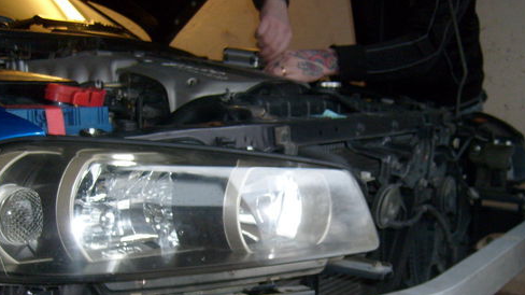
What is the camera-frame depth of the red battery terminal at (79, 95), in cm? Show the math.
Opposite edges: (44, 92), (106, 98)
Real size across the line of sight ≈ 11.2 cm
Apparent size = sqrt((106 - 44)^2 + (98 - 92)^2) = 62 px
Focal length ≈ 700 px
Depth = focal length * real size / apparent size = 700 * 11.2 / 62 = 126.5 cm
